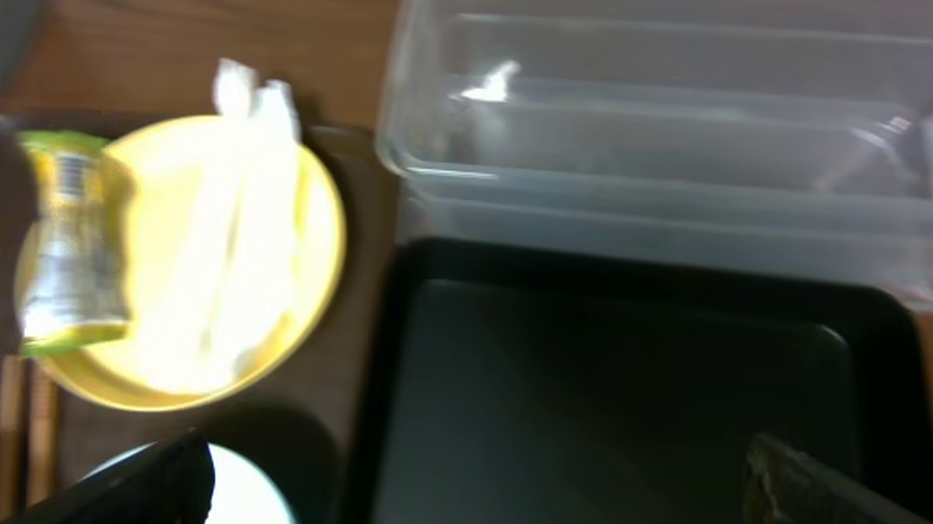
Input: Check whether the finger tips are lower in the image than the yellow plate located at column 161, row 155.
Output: Yes
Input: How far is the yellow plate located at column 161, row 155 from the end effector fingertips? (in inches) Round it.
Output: About 13 in
